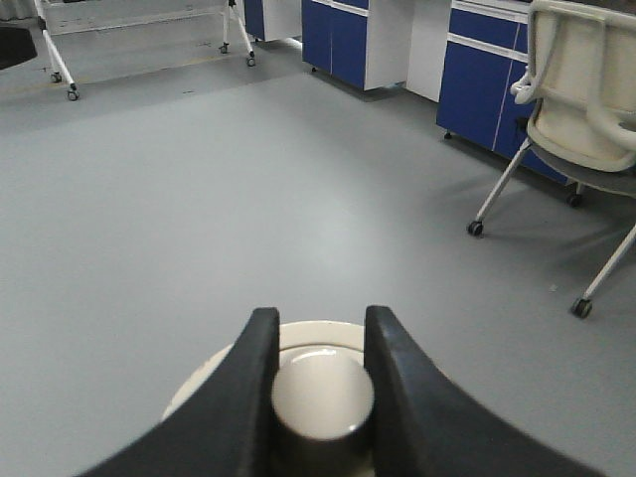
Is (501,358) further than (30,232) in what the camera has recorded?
No

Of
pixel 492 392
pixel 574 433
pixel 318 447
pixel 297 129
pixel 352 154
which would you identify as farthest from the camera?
pixel 297 129

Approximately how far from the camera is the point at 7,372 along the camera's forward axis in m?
1.326

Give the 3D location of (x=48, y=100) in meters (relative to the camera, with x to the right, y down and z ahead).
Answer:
(-1.728, -0.771, 3.134)

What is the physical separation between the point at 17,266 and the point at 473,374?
153.3 cm

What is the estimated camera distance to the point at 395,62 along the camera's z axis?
312.3 cm

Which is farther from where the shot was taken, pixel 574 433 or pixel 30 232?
pixel 30 232

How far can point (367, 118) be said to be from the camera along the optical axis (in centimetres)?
293.0

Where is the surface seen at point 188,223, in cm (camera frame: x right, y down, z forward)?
(-52.4, 0.4, 195.2)

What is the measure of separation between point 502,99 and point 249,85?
1.837 m

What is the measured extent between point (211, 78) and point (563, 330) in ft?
9.645

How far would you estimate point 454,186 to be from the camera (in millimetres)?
2226

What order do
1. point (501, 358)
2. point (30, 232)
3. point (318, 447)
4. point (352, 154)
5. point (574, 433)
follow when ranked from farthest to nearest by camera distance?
point (352, 154), point (30, 232), point (501, 358), point (574, 433), point (318, 447)

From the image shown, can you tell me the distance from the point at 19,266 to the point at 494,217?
178.7 centimetres

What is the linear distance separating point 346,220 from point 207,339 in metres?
0.781

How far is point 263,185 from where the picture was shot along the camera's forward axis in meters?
2.215

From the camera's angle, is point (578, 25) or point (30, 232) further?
point (30, 232)

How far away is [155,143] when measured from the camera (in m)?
2.589

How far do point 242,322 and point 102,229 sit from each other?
782 mm

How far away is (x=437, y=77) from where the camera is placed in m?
2.986

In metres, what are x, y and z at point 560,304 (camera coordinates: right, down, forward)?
(0.766, 0.263, 1.578)

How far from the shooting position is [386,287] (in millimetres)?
1635

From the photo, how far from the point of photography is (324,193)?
2.160 m
